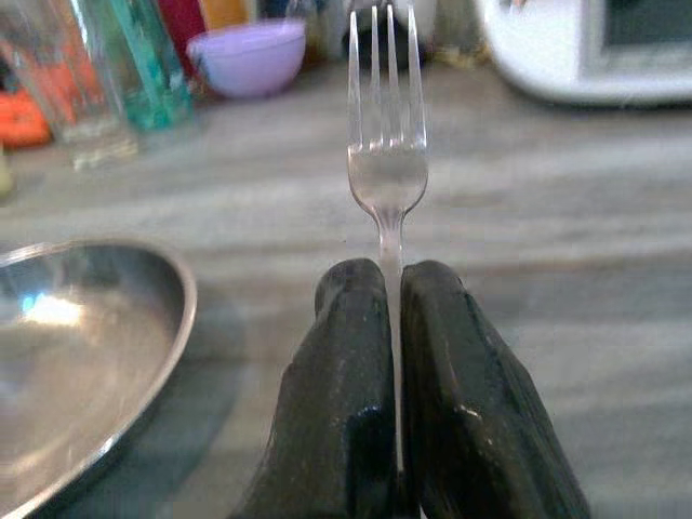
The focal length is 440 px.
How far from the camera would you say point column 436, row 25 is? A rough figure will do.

550 mm

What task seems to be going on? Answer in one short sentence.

The gripper is holding a fork above a counter, perhaps to move it.

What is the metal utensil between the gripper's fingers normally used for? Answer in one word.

Eating

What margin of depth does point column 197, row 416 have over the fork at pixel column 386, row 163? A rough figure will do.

29 mm

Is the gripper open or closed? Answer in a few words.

Closed on an object

